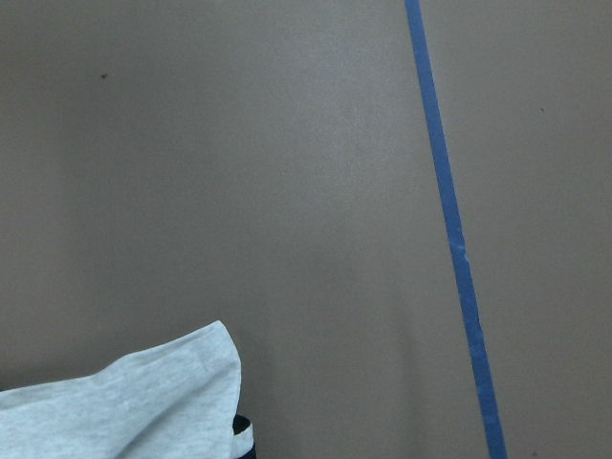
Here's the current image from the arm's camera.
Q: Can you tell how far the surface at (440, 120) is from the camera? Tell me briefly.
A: The z-distance from the camera to the surface at (440, 120) is 11.7 in.
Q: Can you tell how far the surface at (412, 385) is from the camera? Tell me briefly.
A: The z-distance from the camera to the surface at (412, 385) is 10.2 in.
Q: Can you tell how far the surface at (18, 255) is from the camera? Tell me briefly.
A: The z-distance from the camera to the surface at (18, 255) is 10.7 in.
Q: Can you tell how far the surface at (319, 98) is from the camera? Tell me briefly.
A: The z-distance from the camera to the surface at (319, 98) is 11.8 in.
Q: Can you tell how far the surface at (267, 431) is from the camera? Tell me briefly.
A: The z-distance from the camera to the surface at (267, 431) is 9.9 in.
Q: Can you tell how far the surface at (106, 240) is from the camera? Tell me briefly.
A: The z-distance from the camera to the surface at (106, 240) is 10.8 in.
